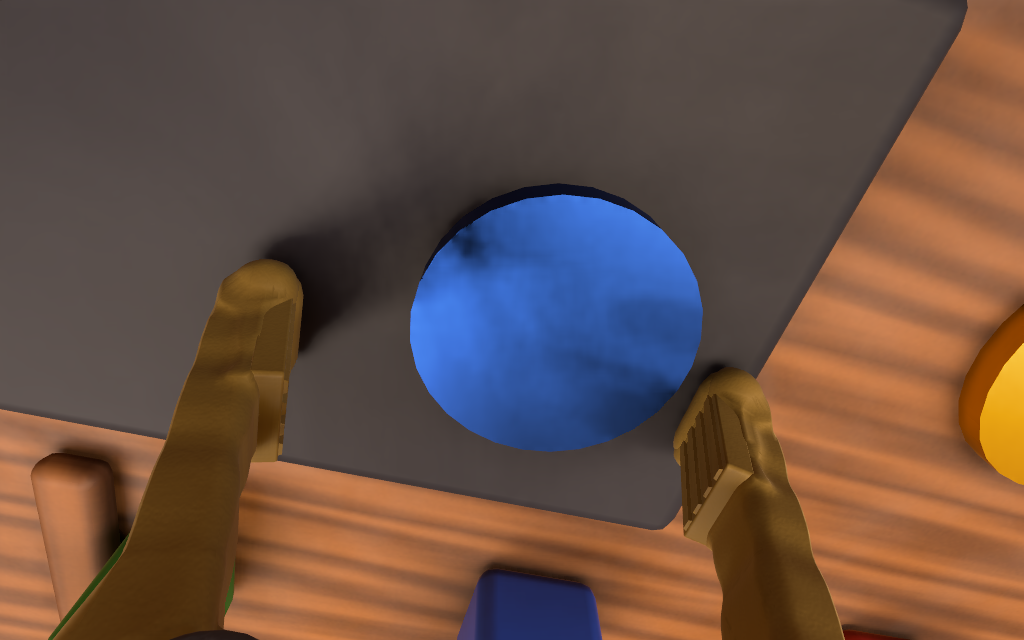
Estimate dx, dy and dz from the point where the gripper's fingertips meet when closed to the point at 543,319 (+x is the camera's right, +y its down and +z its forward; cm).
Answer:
(0.9, -1.1, -1.7)

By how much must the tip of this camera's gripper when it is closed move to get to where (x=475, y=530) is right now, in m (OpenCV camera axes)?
(-0.014, 0.080, 0.088)

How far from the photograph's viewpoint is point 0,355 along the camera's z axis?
0.435 ft

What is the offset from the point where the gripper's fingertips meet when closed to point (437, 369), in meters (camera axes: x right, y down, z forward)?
(-0.016, 0.001, -0.011)

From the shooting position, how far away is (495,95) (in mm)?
106

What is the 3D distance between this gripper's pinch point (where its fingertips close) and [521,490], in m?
0.046

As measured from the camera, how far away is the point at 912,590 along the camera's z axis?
9.72 inches

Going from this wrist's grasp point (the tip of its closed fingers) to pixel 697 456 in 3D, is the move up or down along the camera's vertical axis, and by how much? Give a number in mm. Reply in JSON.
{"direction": "down", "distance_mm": 21}

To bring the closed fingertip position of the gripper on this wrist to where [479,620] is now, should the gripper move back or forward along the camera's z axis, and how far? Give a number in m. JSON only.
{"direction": "forward", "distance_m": 0.075}

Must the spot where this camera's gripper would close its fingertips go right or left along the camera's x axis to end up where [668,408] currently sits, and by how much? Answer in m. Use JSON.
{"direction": "right", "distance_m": 0.045}

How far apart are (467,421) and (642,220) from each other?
0.065 metres

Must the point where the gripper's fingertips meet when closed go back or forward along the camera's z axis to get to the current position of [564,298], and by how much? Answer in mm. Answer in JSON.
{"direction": "back", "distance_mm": 19}

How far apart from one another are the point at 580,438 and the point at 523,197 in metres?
0.065

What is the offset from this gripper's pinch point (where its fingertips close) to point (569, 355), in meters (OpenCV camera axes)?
(0.016, -0.002, -0.012)

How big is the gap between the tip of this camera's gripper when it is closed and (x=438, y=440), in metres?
0.032

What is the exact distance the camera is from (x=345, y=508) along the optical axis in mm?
216

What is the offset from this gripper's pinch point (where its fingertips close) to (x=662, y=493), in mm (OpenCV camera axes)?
(48, 42, 23)

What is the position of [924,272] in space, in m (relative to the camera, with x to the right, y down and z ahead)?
(0.135, -0.016, 0.170)

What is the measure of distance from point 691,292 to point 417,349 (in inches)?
2.52

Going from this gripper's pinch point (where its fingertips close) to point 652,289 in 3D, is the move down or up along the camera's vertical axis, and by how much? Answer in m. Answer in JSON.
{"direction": "up", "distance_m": 0.018}
